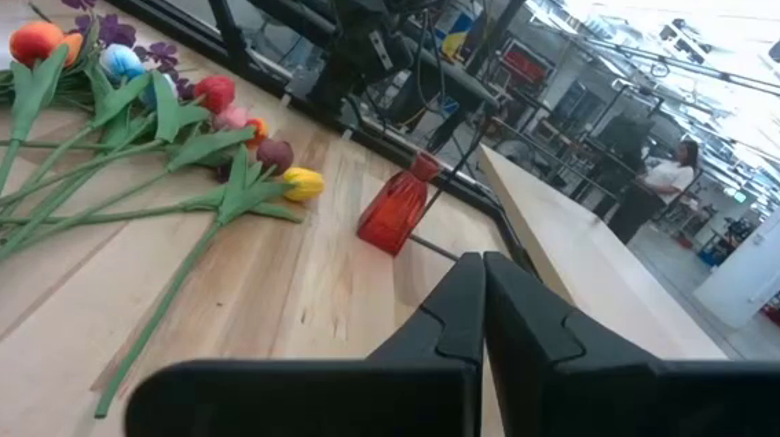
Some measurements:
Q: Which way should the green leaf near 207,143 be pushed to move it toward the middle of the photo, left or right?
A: Right.
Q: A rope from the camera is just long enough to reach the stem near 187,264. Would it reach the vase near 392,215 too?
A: No.
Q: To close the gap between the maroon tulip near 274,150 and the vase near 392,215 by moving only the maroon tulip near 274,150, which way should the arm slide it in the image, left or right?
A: Right.
